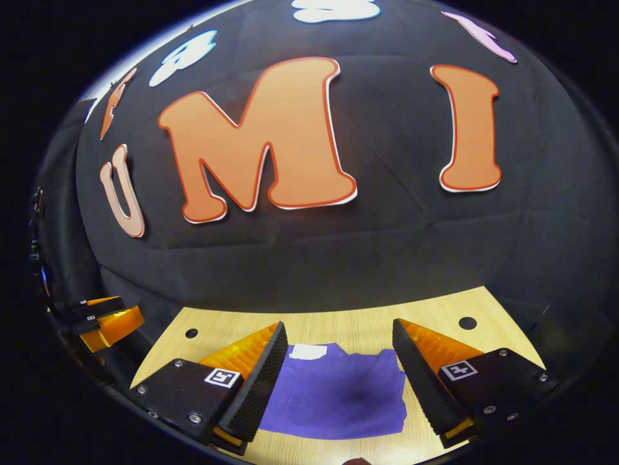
So which is further, the white tag at (307, 351) or the spot at pixel (274, 205)?
Answer: The white tag at (307, 351) is further.
Camera distance of the spot at pixel (354, 91), in cm? A rough figure will do.
Answer: 25 cm.
The spot at pixel (463, 231) is how far from the camera, in cm? A rough figure will do.
Answer: Around 37 cm.
How far away from the viewer does the spot at pixel (433, 241) sit, in cm? A rough figure will do.
Answer: Its depth is about 40 cm.
Distance of the spot at pixel (337, 327) from the lens, in cm? A rough figure will do.
Answer: The depth is 52 cm.
From where this photo was taken, how far away is the spot at pixel (190, 170), in cm? A rough figure will do.
Answer: Looks like 34 cm.
How much is the distance from the spot at pixel (433, 241) to the white tag at (307, 351), in cm? A rough figure will do.
Answer: Best guess: 42 cm.
Find the distance between the spot at pixel (299, 179) and the camera. Answer in cm. A rough figure will do.
Answer: Somewhere near 34 cm.
